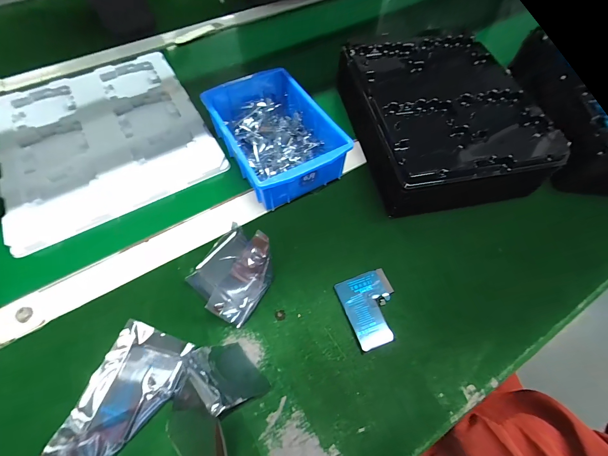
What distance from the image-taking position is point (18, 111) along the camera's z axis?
46.6 cm

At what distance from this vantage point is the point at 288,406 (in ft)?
0.889

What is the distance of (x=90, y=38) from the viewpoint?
0.618m

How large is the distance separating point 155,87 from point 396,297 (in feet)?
1.681

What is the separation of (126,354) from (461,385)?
33.5cm

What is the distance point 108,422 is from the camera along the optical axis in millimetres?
259

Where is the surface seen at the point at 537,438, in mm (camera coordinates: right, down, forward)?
(179, 162, 220)

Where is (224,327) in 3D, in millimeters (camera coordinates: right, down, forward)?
(-85, 106, 307)

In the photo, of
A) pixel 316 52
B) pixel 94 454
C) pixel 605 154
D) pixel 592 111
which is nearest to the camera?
pixel 94 454

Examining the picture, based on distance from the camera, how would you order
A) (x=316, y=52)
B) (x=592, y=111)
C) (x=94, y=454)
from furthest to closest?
(x=316, y=52)
(x=592, y=111)
(x=94, y=454)

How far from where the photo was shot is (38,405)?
275 millimetres

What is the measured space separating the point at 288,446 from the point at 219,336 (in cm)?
11.9

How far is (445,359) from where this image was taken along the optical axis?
0.954ft

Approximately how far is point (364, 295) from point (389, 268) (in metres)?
0.047

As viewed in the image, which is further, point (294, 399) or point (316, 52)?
point (316, 52)

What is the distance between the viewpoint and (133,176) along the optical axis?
0.404 metres

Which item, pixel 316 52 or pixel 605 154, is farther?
pixel 316 52

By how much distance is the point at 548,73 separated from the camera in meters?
0.433

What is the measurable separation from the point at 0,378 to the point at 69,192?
0.225 m

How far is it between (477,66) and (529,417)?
46.4 centimetres

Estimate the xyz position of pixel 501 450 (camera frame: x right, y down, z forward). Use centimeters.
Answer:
(15.3, 17.2, 22.1)

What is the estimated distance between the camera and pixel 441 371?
285 mm
